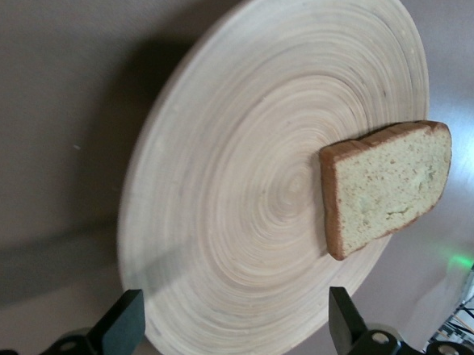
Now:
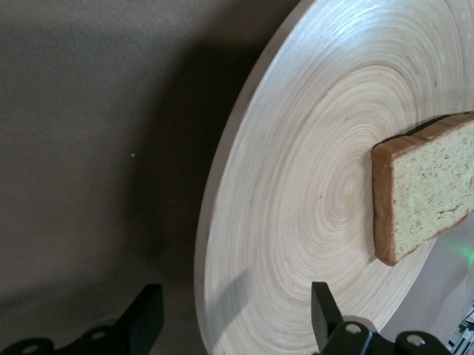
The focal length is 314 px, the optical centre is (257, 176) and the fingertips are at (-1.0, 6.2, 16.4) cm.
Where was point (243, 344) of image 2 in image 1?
[174, 316]
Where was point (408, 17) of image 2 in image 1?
[346, 33]
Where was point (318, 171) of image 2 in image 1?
[259, 169]
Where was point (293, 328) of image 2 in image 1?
[234, 310]
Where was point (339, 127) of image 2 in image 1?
[280, 129]
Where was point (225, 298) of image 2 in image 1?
[152, 271]
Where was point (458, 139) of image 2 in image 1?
[404, 145]
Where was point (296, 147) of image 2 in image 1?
[232, 146]
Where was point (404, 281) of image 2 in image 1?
[356, 276]
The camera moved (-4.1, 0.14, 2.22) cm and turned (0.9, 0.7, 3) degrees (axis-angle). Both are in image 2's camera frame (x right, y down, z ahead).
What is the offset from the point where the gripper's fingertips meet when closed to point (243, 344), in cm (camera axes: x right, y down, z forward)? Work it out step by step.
In image 1: (174, 316)
Lens distortion: small
Corrected for the turn = (174, 316) rotated by (-0.9, -0.7, -3) degrees = (177, 327)
Shift in x = 177 − 243 = -66 px
Pixels from centre = 177 − 257 = -80 px
Depth = (focal length × move right − pixels from centre × move ahead) / shift = (314 × (-4.1) − (-80) × 2.22) / (-66) = (-1287.4 − (-177.6)) / (-66) = -1109.8 / (-66) = 16.8 cm
Right of the camera = (x − centre x) × depth / focal length = (243 − 257) × 16.8 / 314 = -0.7 cm
Down from the camera = (y − centre y) × depth / focal length = (344 − 176) × 16.8 / 314 = 9.0 cm
From the fingertips = (right, down, depth) − fingertips = (-0.7, 9.0, 16.8) − (-1.0, 6.2, 16.4) = (0.3, 2.8, 0.4) cm
Is that point where the fingertips would close? no
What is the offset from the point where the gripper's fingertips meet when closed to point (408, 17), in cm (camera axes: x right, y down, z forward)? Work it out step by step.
In image 1: (346, 33)
Lens distortion: small
Corrected for the turn = (346, 33) rotated by (-0.9, -0.7, -3) degrees = (334, 35)
Shift in x = 334 − 408 = -74 px
Pixels from centre = 334 − 257 = 77 px
Depth = (focal length × move right − pixels from centre × move ahead) / shift = (314 × (-4.1) − 77 × 2.22) / (-74) = (-1287.4 − 170.94) / (-74) = -1458.34 / (-74) = 19.7 cm
Right of the camera ≈ 9.6 cm
Down from the camera ≈ -10.1 cm
From the fingertips = (right, down, depth) − fingertips = (9.6, -10.1, 19.7) − (-1.0, 6.2, 16.4) = (10.6, -16.3, 3.3) cm
Is that point where the fingertips would close? no
